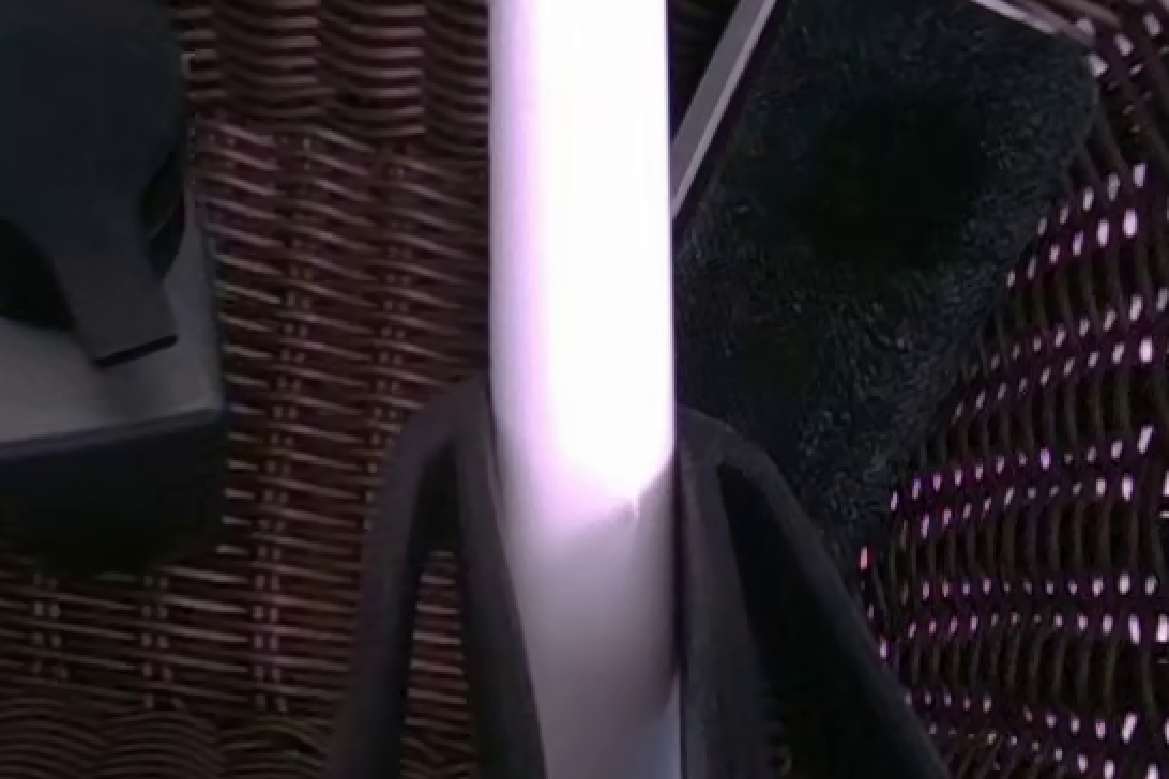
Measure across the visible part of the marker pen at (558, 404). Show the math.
True span ≈ 2.0 cm
Edges: (493, 406), (673, 402)
Apparent span = √((673 - 493)² + (406 - 402)²) = 180 px
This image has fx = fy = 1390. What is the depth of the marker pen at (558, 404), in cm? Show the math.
Distance from the camera = focal length · true span / apparent span = 1390 · 2.0 / 180 = 15.4 cm
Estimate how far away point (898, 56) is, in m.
0.219
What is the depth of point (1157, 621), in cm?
21.3
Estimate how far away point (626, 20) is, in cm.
15.6
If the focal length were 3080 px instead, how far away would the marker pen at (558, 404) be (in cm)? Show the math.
Distance from the camera = focal length · true span / apparent span = 3080 · 2.0 / 180 = 34.2 cm
